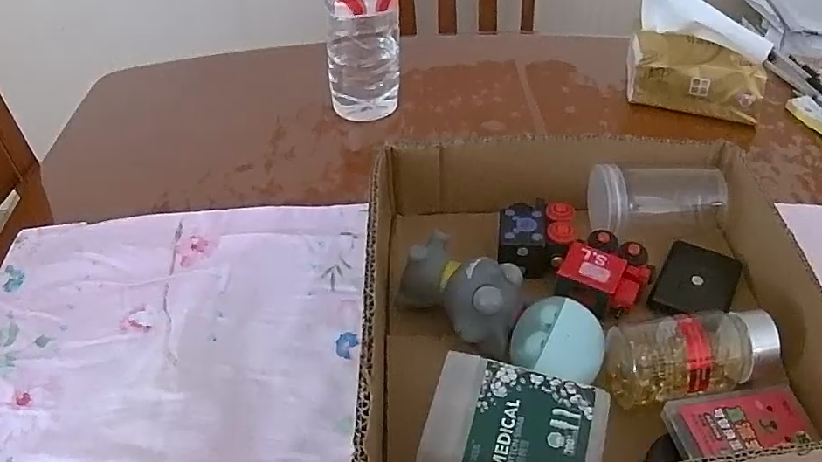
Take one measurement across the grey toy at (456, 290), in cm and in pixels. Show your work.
Real span ~ 6.8 cm
Opposite edges: (406, 267), (517, 318)
Span in the image = sqrt((517 - 406)**2 + (318 - 267)**2) = 122 px
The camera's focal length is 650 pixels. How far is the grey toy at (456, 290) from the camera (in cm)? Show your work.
Depth = focal length * real span / span in the image = 650 * 6.8 / 122 = 36.2 cm
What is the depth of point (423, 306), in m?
0.387
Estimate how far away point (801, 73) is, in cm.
59.5
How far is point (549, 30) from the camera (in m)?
1.271
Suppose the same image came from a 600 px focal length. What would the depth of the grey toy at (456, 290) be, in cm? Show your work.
Depth = focal length * real span / span in the image = 600 * 6.8 / 122 = 33.4 cm
